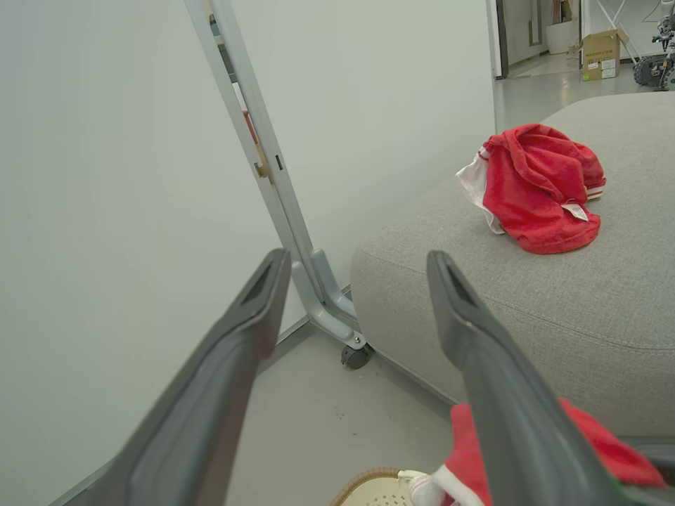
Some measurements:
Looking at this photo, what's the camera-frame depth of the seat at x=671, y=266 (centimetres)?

37.6 cm.

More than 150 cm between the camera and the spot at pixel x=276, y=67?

No.

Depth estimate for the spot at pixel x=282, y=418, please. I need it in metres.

0.775 m.

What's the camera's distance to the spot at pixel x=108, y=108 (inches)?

22.9 in.

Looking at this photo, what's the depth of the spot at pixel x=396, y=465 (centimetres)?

62.3 cm.

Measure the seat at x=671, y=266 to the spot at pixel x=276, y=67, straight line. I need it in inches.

30.2 in.

